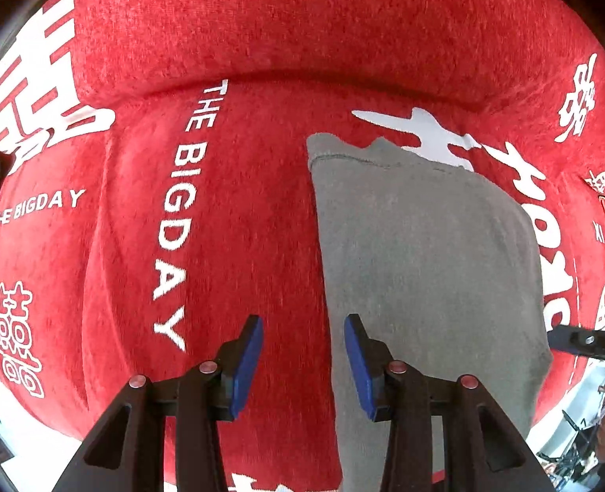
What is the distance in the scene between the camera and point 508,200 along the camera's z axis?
171 millimetres

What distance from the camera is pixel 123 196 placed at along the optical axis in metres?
0.208

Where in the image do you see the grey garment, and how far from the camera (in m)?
[427, 257], 0.144 m

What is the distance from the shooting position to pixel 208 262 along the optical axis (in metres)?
0.185

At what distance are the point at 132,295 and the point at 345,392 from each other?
189mm

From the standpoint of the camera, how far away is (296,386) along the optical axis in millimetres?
165

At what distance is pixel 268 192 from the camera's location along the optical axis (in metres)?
0.206

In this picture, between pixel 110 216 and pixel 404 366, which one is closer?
pixel 404 366

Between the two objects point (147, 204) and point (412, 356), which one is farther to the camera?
point (147, 204)

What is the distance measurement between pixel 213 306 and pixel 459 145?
32.8 cm

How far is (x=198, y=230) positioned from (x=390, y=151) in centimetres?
17.6

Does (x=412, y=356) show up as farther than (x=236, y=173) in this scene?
No

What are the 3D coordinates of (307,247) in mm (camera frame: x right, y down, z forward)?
(4, 1, 192)

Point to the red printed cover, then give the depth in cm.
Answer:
(242, 233), 19.3 cm

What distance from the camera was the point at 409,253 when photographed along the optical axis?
14.5 cm

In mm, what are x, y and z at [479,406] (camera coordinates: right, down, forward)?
(55, 49, 48)

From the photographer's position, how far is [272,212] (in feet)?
0.656

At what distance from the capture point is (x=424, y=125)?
0.247 metres

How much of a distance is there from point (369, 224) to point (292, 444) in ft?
0.609
